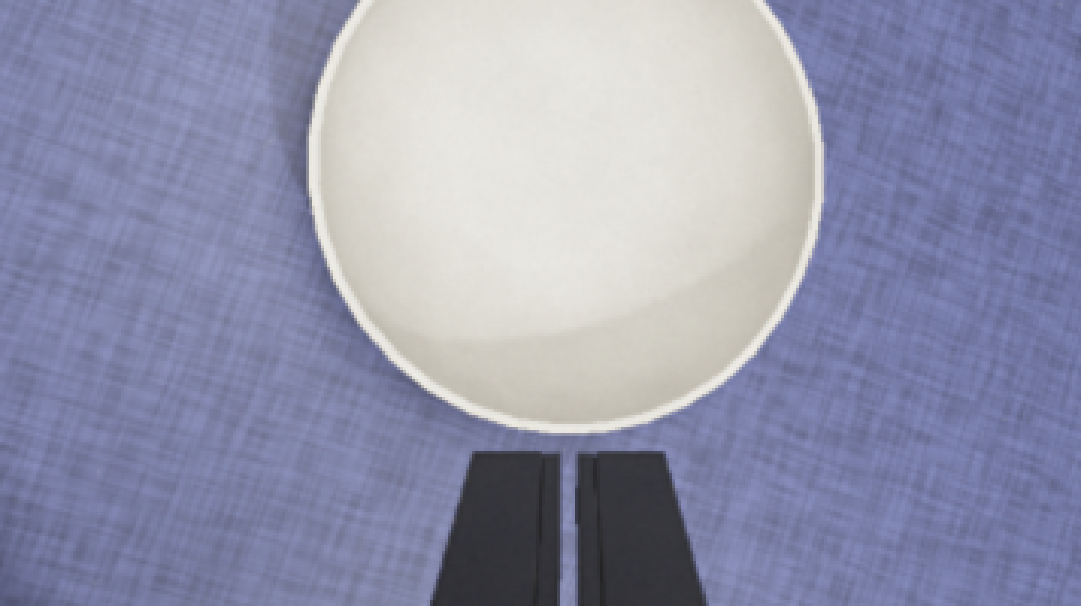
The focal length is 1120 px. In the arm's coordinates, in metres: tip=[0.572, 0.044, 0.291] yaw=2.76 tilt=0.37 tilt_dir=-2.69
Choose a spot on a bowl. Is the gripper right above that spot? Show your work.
Bowl: at (564, 168)
Going straight down, the gripper lands at: (394, 346)
Offset right in the image ≈ 0.070 m
Offset up in the image ≈ 0.064 m
Image right, in the arm's axes = (cos(yaw), sin(yaw)) = (cos(2.76), sin(2.76)) = (-0.928, 0.372)
Image up, in the arm's axes = (-sin(yaw), cos(yaw)) = (-0.372, -0.928)
Move = offset right · image right + offset up · image up = 0.070 · (-0.928, 0.372) + 0.064 · (-0.372, -0.928) = (-0.089, -0.033) m
Goal = tip + move = (0.572, 0.044) + (-0.089, -0.033) = (0.483, 0.011) m
Distance to move = √((-0.089)² + (-0.033)²) = 0.095 m
Lined up (within 0.02 m)? 0.095 ≥ 0.02, so no
